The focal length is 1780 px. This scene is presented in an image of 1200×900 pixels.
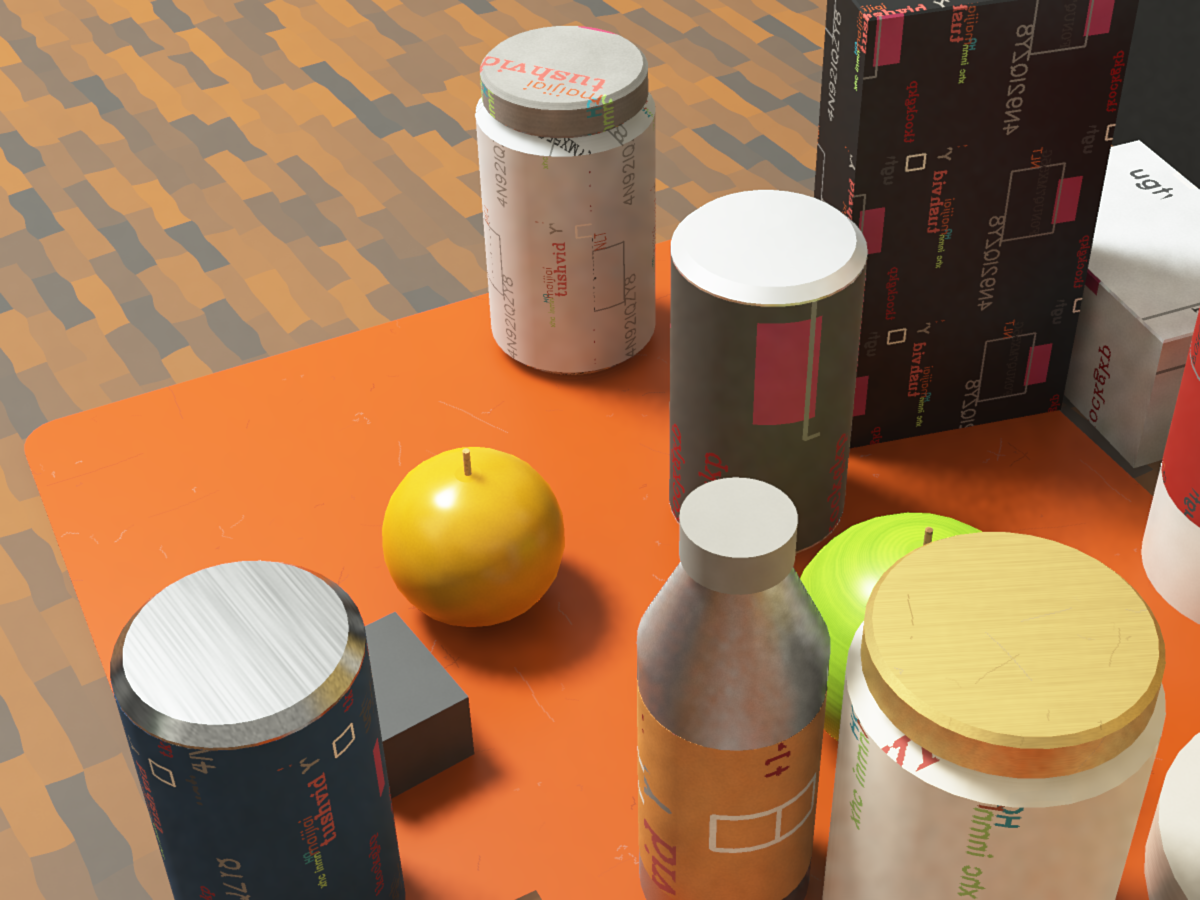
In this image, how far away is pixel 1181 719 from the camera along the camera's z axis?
1.941 feet

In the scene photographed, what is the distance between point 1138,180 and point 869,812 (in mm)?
371

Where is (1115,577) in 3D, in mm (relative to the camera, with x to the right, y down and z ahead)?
(133, 33, 460)

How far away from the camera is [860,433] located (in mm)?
695

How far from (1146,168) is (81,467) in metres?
0.450

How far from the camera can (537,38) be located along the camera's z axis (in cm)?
69.3

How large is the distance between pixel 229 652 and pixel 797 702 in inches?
5.83

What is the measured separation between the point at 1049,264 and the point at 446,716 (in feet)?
0.928

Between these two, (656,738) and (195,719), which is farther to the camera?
(656,738)

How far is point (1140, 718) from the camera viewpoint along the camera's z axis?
0.430 meters

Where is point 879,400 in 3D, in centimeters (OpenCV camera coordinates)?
(10.8, -1.9, 68.6)

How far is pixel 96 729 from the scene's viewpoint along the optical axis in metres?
0.600

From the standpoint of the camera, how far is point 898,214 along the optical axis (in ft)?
2.070

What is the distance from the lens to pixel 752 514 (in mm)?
453

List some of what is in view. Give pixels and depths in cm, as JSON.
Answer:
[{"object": "bottle", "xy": [730, 705], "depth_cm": 46.1}, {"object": "jar", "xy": [568, 197], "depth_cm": 67.6}]

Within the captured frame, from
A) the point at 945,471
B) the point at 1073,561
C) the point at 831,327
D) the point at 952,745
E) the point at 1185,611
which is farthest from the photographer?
the point at 945,471

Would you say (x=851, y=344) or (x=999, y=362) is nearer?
(x=851, y=344)

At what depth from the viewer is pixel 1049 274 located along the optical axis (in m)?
0.666
